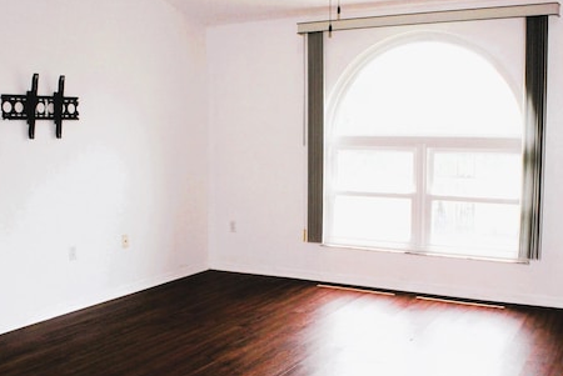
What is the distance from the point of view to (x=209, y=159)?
6820 millimetres

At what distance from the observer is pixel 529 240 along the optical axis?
5330 mm

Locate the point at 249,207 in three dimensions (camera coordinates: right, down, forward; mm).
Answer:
(-327, 205, 6644)

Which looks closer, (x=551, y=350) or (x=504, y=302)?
(x=551, y=350)

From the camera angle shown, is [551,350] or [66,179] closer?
[551,350]

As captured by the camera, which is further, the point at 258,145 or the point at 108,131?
the point at 258,145

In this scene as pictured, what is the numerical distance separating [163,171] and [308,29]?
75.3 inches

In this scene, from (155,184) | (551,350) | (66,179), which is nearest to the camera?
(551,350)

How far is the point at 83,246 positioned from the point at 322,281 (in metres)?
2.26

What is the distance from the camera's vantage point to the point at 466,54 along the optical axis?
5687 mm

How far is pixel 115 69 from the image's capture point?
5.56 meters

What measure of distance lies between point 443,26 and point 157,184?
9.60 ft

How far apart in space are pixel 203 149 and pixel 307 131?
3.82ft

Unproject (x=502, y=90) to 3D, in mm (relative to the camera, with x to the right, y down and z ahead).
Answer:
(1872, -827, 5593)

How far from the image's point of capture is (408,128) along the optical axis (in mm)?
5946

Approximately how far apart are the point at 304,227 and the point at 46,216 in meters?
2.47

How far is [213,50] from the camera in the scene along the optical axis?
672cm

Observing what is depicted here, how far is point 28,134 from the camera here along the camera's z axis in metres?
4.79

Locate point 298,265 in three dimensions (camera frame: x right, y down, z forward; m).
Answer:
(0.16, 0.76, 6.40)

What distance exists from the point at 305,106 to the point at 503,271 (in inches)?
91.9

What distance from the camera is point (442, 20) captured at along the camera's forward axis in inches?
219

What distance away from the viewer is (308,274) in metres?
6.34

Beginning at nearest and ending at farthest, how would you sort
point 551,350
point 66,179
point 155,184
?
1. point 551,350
2. point 66,179
3. point 155,184
